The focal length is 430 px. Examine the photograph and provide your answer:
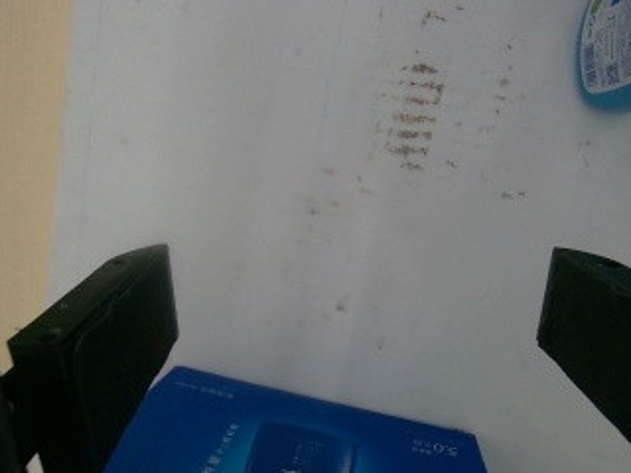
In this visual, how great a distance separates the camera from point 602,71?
0.250m

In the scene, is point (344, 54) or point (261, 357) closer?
point (344, 54)

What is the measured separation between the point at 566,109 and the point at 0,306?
1.614 ft

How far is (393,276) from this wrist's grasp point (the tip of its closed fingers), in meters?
0.211

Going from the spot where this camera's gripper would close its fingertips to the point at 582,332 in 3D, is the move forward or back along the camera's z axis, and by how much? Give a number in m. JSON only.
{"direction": "back", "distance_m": 0.038}

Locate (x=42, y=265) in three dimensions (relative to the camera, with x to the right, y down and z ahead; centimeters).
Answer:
(-24.3, 2.5, 37.7)

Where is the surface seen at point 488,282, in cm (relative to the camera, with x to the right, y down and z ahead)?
(12.5, 3.3, 30.9)

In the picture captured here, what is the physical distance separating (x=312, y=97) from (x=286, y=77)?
0.023m

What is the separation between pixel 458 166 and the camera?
0.981 feet

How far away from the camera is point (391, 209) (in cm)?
31.0

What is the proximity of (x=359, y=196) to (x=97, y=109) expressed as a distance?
0.212 metres

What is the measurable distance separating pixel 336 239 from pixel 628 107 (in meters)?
0.197

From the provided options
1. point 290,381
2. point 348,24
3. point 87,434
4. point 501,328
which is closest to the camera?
point 87,434

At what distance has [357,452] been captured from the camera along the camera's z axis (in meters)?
0.284

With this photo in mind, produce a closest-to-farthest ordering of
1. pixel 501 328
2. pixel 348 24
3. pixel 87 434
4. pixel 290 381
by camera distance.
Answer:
1. pixel 87 434
2. pixel 348 24
3. pixel 501 328
4. pixel 290 381

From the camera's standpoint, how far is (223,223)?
32.8 cm

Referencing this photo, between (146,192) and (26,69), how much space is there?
5.87 inches

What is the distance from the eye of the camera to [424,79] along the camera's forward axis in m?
0.293

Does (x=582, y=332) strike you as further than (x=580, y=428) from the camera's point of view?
No

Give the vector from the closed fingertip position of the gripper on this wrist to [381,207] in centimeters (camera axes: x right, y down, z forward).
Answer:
(3.8, -2.8, 19.7)

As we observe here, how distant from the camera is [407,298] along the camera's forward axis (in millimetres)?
319

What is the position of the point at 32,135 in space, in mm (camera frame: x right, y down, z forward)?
(-239, -86, 358)

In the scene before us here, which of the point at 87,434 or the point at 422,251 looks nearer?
the point at 87,434

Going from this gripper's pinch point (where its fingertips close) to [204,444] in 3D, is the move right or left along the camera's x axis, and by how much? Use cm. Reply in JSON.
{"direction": "left", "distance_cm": 7.9}

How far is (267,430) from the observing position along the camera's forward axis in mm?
290

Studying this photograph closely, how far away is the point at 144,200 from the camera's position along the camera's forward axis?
33.4 cm

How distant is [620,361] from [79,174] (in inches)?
14.38
